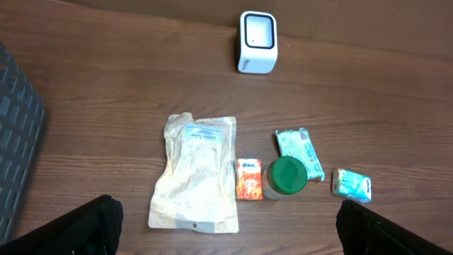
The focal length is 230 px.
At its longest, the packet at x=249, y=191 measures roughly 2.9 inches.
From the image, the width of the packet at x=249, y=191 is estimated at 1.8 inches.
